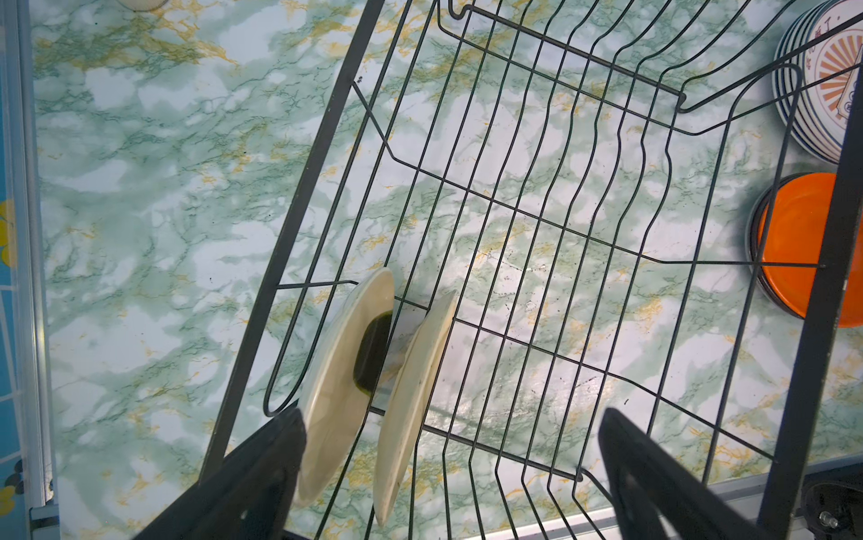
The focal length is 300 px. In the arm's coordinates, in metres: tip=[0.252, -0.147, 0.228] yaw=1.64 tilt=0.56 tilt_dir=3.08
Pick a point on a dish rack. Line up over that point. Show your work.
Dish rack: pixel (293, 234)
Spot straight below the gripper: (435, 358)
Offset right in the image ≈ -0.079 m
Offset up in the image ≈ 0.066 m
Image right, in the arm's axes = (cos(yaw), sin(yaw)) = (cos(1.64), sin(1.64)) = (-0.069, 0.998)
Image up, in the arm's axes = (-sin(yaw), cos(yaw)) = (-0.998, -0.069)
Move = offset right × image right + offset up × image up = -0.079 × (-0.069, 0.998) + 0.066 × (-0.998, -0.069) = (-0.060, -0.083) m
New position = tip + move = (0.252, -0.147) + (-0.060, -0.083) = (0.192, -0.230) m
Distance to move = √((-0.060)² + (-0.083)²) = 0.102 m
Lined up already (within 0.02 m)? 0.102 ≥ 0.02, so no
